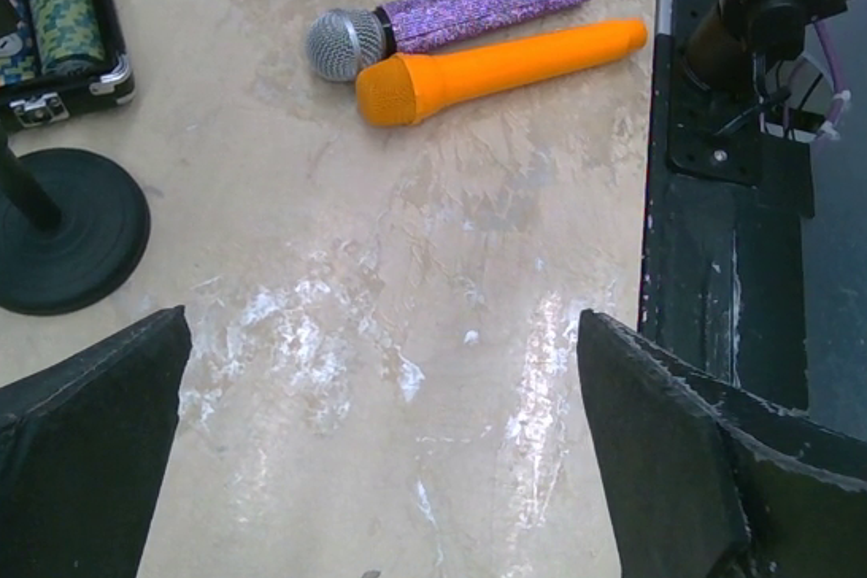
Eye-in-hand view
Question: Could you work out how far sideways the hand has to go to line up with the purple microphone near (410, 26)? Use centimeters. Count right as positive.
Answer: 0.3

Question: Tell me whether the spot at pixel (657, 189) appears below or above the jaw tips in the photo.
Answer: above

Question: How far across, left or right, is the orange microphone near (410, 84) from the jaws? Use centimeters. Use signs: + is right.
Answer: 0.3

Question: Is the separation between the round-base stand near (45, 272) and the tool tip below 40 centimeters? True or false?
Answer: true

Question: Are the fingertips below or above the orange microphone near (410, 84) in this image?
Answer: below

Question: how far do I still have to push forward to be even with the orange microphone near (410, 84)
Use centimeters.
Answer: 28.6

